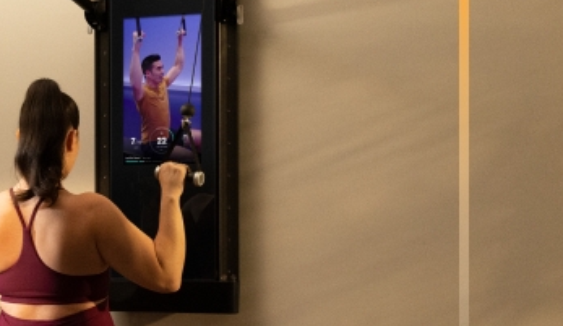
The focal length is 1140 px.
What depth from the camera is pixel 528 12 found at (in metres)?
4.02

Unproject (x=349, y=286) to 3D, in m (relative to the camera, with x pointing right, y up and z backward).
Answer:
(0.25, -0.45, -4.14)

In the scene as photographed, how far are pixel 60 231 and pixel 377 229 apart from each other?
147 centimetres

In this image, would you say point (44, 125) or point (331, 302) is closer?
point (44, 125)

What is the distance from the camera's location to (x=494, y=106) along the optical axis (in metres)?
4.04

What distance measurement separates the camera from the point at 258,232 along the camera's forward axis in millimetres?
4226

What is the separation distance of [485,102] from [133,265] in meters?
1.57

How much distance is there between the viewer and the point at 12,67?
4.47 m

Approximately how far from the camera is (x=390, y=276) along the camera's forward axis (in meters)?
4.10

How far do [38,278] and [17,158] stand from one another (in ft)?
1.09

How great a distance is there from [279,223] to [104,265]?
1.24 m

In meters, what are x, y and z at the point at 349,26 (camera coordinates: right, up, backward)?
(0.25, 0.49, -4.16)

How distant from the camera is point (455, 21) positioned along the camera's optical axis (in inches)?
161

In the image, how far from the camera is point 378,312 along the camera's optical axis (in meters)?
4.10

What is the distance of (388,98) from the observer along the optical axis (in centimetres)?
413

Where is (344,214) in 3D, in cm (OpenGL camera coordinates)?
(23, -19, -415)

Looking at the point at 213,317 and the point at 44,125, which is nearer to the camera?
the point at 44,125

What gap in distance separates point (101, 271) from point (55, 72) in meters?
1.56

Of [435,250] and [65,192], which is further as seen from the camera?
[435,250]

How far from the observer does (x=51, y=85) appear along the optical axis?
10.1ft

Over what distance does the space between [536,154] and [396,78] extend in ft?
1.83
